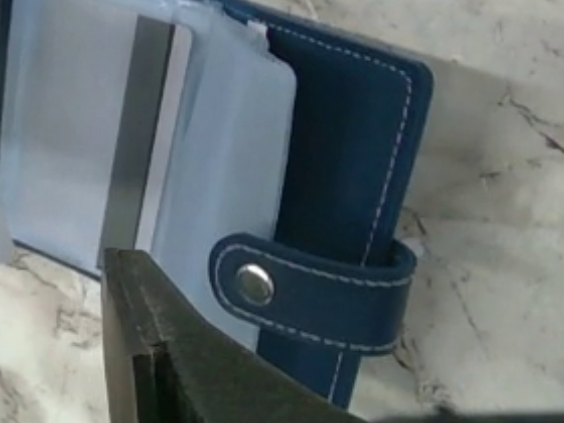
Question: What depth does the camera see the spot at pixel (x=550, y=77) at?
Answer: 22.1 centimeters from the camera.

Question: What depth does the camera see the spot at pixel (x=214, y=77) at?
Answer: 22.4 centimeters from the camera.

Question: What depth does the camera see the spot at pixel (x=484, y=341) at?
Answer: 24.4 centimeters from the camera.

